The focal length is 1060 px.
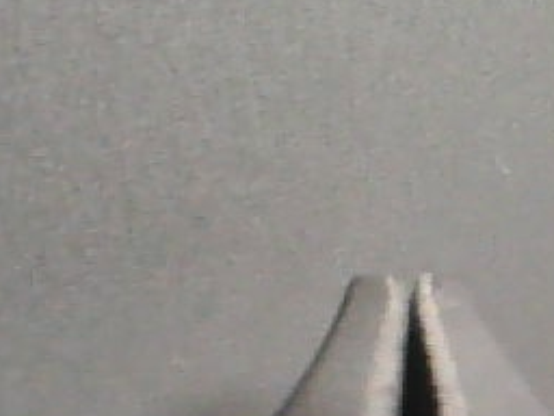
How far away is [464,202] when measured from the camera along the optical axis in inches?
7.53

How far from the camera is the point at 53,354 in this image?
5.89 inches

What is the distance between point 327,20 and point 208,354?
0.174ft

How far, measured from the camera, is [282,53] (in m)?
0.161

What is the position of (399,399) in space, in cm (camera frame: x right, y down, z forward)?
(1.1, 1.7, 10.1)

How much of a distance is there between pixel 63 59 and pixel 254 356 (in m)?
0.056

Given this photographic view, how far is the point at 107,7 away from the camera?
0.142 metres

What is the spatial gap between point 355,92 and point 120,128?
4.2cm

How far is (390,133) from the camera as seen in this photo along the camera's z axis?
17.7 centimetres

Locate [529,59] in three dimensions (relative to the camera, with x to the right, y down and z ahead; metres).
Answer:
(0.047, -0.027, 0.194)

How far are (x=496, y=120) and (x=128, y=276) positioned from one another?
2.96 inches

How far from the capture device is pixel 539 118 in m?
0.199

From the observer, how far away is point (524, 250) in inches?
8.02

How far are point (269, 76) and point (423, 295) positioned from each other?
0.187ft

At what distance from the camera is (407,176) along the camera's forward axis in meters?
0.182

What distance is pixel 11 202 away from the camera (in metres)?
0.141

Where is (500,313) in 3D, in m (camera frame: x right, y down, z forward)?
(0.042, 0.020, 0.202)

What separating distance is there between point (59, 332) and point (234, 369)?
0.098 feet

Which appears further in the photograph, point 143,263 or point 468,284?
point 468,284
